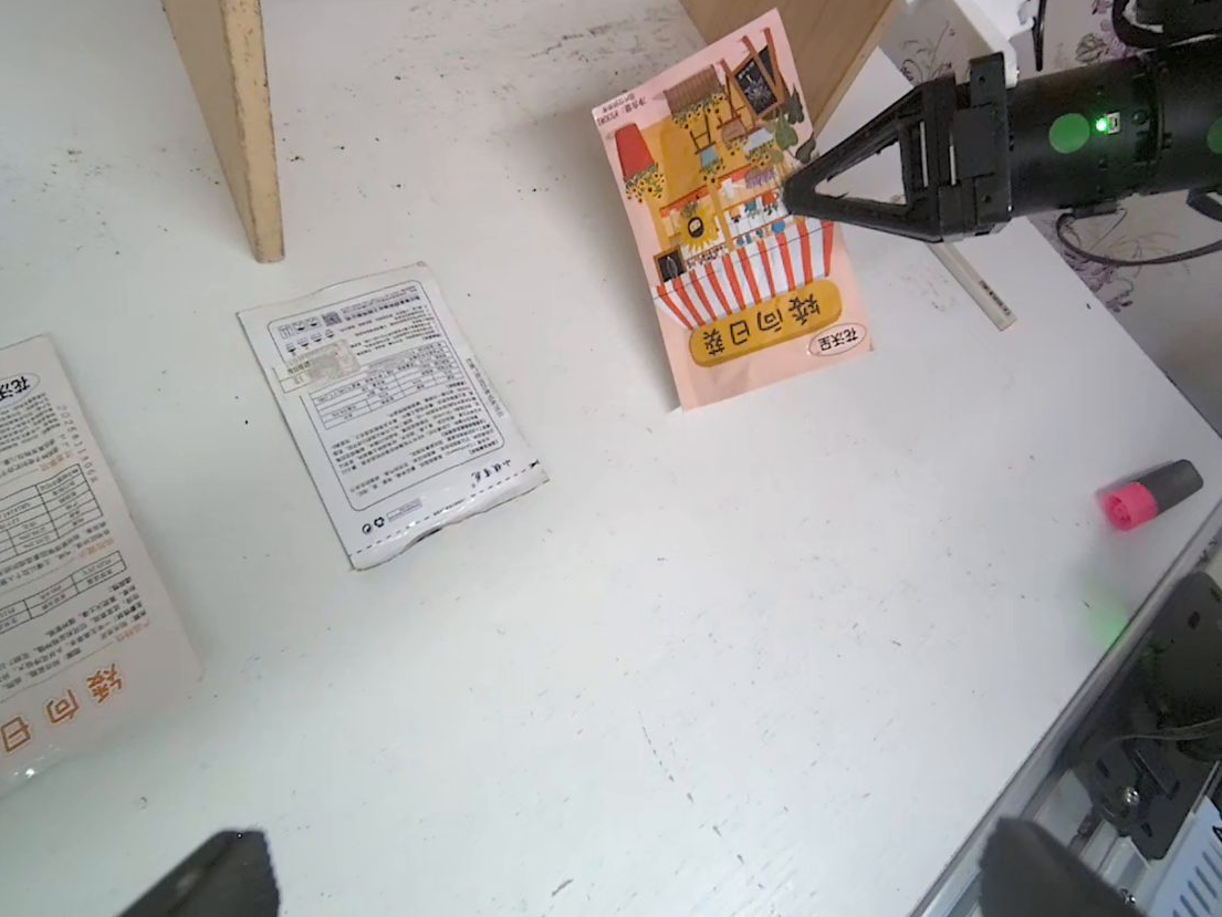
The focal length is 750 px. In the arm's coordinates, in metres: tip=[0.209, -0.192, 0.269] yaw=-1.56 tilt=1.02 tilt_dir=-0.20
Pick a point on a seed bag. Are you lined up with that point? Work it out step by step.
Seed bag: at (729, 243)
Going straight down, the gripper lands at: (425, 879)
Error right in the picture ≈ 0.112 m
Error up in the picture ≈ 0.279 m
Picture right, in the arm's axes = (cos(yaw), sin(yaw)) = (cos(-1.56), sin(-1.56)) = (0.011, -1.000)
Picture up, in the arm's axes = (-sin(yaw), cos(yaw)) = (1.000, 0.011)
Move = error right × picture right + error up × picture up = 0.112 × (0.011, -1.000) + 0.279 × (1.000, 0.011) = (0.280, -0.109) m
New position = tip + move = (0.209, -0.192) + (0.280, -0.109) = (0.489, -0.301) m
Distance to move = √(0.280² + (-0.109)²) = 0.300 m
Lined up (within 0.02 m)? 0.300 ≥ 0.02, so no
